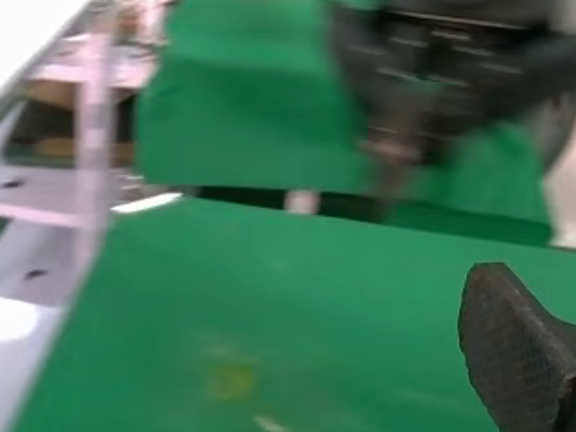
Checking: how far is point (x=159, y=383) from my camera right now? around 26.3in
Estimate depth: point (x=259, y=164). around 53.2in
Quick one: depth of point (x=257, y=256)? around 33.2in
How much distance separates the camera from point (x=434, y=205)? around 53.1in
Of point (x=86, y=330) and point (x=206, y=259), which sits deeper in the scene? point (x=206, y=259)
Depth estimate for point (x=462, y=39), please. around 13.4in
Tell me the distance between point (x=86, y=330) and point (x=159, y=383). around 3.7in
